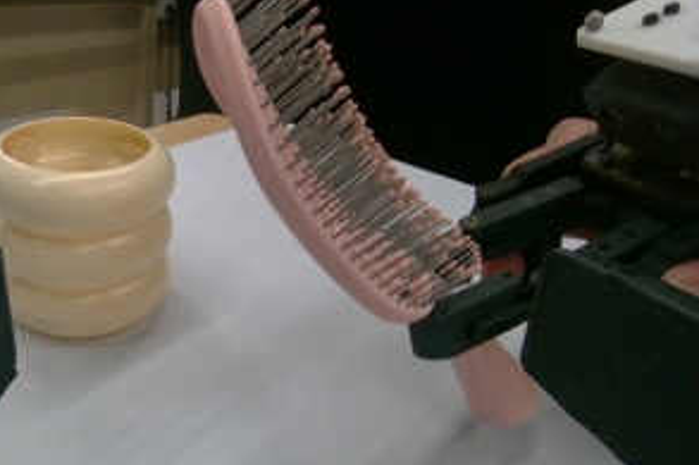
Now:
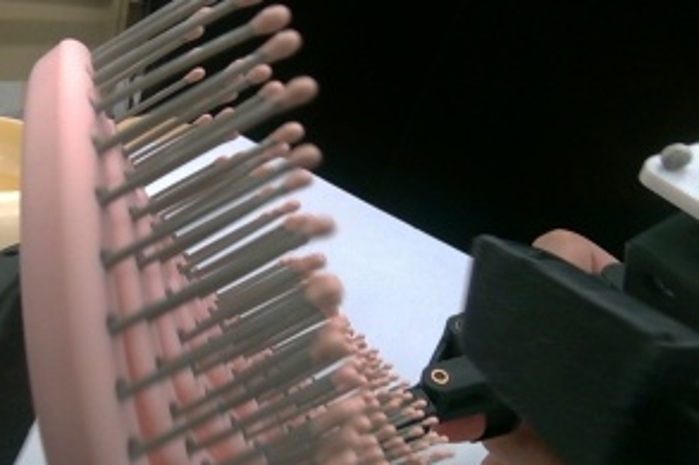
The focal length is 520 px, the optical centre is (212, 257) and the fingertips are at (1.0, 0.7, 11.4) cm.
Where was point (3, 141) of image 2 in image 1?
[85, 139]
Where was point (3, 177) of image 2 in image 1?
[88, 167]
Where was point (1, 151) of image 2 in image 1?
[83, 148]
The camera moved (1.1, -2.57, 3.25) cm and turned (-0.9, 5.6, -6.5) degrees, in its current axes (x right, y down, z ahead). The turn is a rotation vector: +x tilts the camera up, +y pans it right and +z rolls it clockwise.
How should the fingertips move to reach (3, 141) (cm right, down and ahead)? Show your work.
In image 1: (85, 139)
Lens distortion: small
With the camera's turn undone = (85, 139) rotated by (0.9, -5.6, 6.5) degrees = (44, 110)
Disparity in x = 44 - 3 = 41 px
Pixels from centre = 44 - 212 = -168 px
Depth = (focal length × move right - pixels from centre × move ahead) / disparity = (520 × 1.1 - (-168) × 3.25) / 41 = (572 - (-546)) / 41 = 1118 / 41 = 27.3 cm
Right of the camera = (x - centre x) × depth / focal length = (3 - 212) × 27.3 / 520 = -11.0 cm
Down from the camera = (y - centre y) × depth / focal length = (141 - 257) × 27.3 / 520 = -6.1 cm
Offset = (right, down, depth) - fingertips = (-11.0, -6.1, 27.3) - (1.0, 0.7, 11.4) = (-12.0, -6.8, 15.9) cm
Between the fingers? no
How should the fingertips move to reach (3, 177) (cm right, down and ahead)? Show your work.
In image 1: (88, 167)
Lens distortion: small
With the camera's turn undone = (88, 167) rotated by (0.9, -5.6, 6.5) degrees = (44, 139)
Disparity in x = 44 - 3 = 41 px
Pixels from centre = 44 - 212 = -168 px
Depth = (focal length × move right - pixels from centre × move ahead) / disparity = (520 × 1.1 - (-168) × 3.25) / 41 = (572 - (-546)) / 41 = 1118 / 41 = 27.3 cm
Right of the camera = (x - centre x) × depth / focal length = (3 - 212) × 27.3 / 520 = -11.0 cm
Down from the camera = (y - centre y) × depth / focal length = (177 - 257) × 27.3 / 520 = -4.2 cm
Offset = (right, down, depth) - fingertips = (-11.0, -4.2, 27.3) - (1.0, 0.7, 11.4) = (-12.0, -4.9, 15.9) cm
Between the fingers? no
